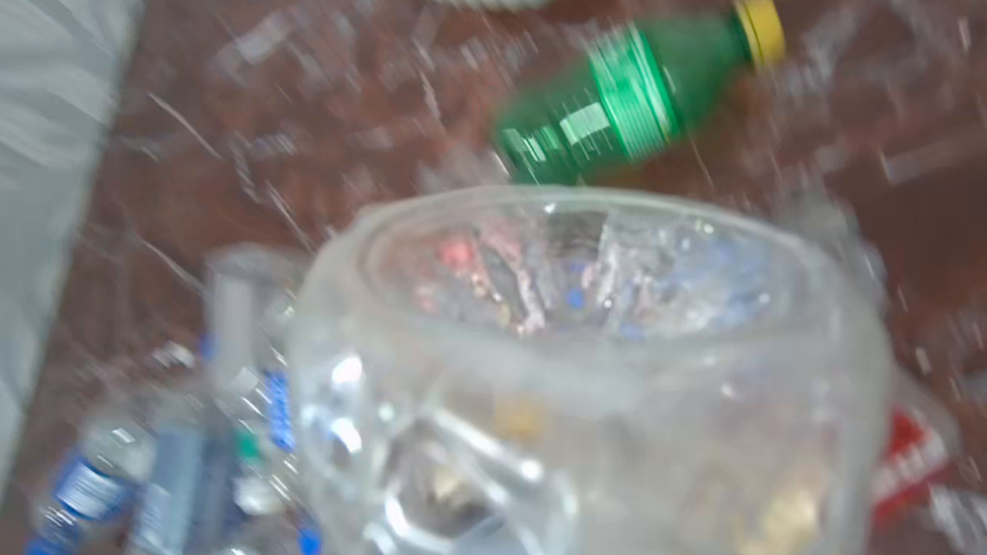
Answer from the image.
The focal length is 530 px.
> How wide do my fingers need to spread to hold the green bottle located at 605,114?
about 0.062 m
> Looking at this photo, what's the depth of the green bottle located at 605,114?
about 0.276 m
